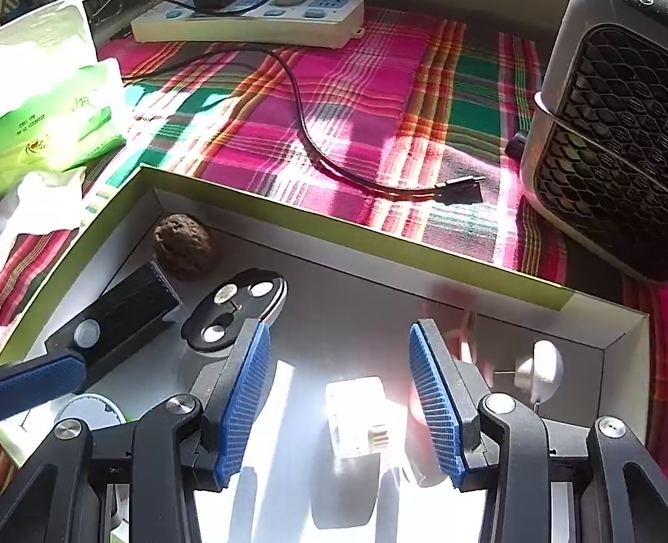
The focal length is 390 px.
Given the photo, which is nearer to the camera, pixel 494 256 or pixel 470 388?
pixel 470 388

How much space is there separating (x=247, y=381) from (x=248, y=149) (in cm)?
16.8

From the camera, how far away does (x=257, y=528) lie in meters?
0.12

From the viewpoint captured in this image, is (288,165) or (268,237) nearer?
(268,237)

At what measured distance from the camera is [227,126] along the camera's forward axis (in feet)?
0.79

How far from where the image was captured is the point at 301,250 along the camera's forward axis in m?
0.17

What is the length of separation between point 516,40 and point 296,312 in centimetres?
35.7

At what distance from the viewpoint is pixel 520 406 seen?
0.256 ft

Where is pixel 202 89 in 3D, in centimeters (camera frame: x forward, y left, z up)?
(27.1, 10.4, 14.0)

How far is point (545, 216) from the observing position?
0.18 metres

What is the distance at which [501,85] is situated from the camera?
10.51 inches

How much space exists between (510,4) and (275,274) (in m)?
0.42

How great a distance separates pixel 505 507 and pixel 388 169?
18.8cm

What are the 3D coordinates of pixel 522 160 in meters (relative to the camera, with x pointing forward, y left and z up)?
(0.178, -0.097, 0.055)

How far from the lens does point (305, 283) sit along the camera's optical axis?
0.570ft

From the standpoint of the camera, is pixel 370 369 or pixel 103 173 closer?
pixel 370 369

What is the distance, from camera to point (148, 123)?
0.25 metres

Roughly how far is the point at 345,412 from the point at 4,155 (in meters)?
0.27

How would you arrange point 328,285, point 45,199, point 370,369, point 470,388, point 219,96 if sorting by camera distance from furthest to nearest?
point 219,96 > point 45,199 > point 328,285 > point 370,369 > point 470,388

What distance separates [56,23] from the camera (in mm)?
184

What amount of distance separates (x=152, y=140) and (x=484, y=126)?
228mm

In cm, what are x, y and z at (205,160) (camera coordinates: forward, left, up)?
(22.1, 7.8, 6.6)

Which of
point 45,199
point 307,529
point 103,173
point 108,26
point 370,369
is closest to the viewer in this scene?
point 307,529
